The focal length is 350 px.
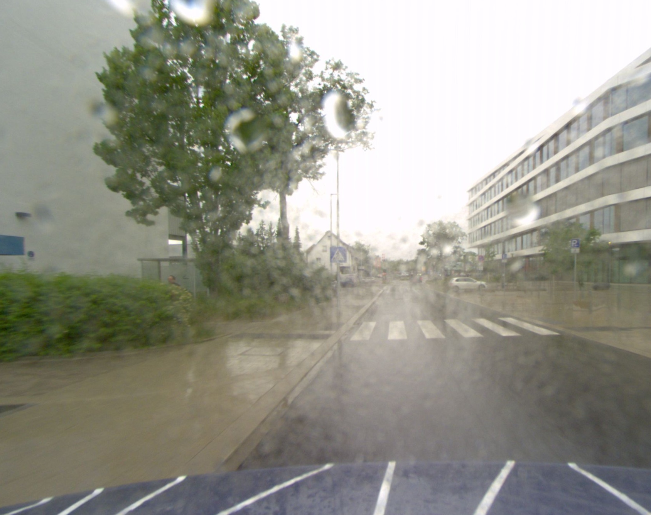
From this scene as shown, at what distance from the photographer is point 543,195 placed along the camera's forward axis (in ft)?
163

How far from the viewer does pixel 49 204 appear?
16.2 m

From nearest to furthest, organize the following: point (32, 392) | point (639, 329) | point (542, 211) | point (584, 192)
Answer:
point (32, 392)
point (639, 329)
point (584, 192)
point (542, 211)

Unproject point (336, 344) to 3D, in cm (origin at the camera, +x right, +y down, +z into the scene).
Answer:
(37, 227, 903)

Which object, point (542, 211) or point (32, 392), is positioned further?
point (542, 211)

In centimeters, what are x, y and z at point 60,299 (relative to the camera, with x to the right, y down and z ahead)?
(-471, 82, 749)

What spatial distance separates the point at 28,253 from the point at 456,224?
73.2m

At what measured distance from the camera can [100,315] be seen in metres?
7.62

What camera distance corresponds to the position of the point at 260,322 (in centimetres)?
1374

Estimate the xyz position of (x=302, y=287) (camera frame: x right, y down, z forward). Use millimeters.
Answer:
(-1217, 1982, 22794)

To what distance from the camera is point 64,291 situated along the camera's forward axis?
24.7ft

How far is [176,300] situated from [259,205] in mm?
9143

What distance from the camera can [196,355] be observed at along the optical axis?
924cm

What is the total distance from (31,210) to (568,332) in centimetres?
1902

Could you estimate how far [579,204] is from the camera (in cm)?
3992

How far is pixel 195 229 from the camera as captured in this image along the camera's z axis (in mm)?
15393

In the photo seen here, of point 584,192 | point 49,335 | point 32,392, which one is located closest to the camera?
point 32,392

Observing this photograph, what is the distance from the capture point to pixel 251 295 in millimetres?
20954

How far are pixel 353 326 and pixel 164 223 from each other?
15.2m

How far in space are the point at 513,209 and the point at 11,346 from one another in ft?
228

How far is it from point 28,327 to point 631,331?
45.6ft

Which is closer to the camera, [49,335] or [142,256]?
[49,335]

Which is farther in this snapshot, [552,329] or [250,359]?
[552,329]
